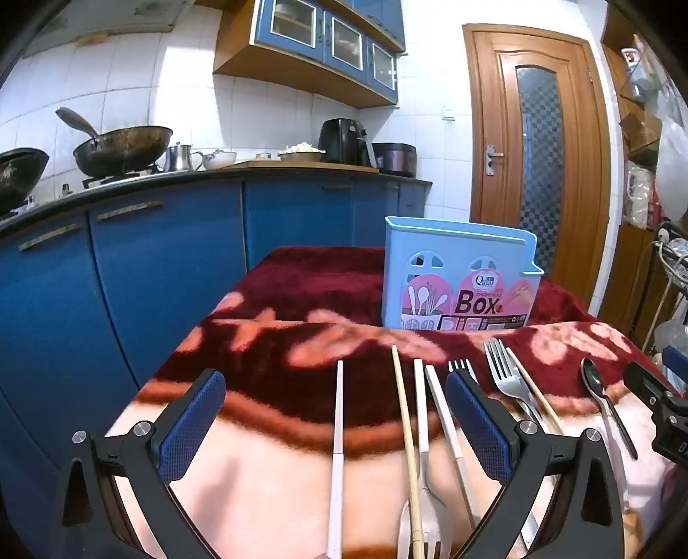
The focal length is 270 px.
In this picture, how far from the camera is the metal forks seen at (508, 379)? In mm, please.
About 172 millimetres.
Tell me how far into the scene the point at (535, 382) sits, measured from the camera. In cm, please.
It's roughly 17.1 centimetres from the lens.
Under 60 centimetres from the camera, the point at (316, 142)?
No.
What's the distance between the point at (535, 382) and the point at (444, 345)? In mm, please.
They're about 97 millimetres apart.
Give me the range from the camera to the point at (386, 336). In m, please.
Approximately 0.249 metres.
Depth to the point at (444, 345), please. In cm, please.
Roughly 23.5 centimetres.
